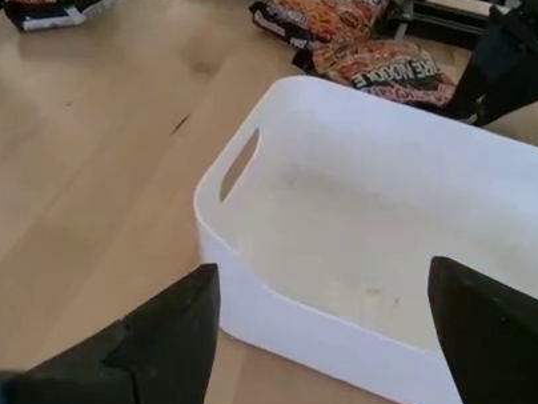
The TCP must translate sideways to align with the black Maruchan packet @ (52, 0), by 20.8 centimetres to the left.
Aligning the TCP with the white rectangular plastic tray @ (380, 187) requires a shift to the right.
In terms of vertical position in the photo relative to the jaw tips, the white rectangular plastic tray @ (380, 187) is further up.
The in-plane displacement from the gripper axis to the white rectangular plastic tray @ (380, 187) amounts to 6.3 centimetres to the right and 3.4 centimetres down.
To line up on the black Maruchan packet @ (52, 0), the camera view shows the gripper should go up.
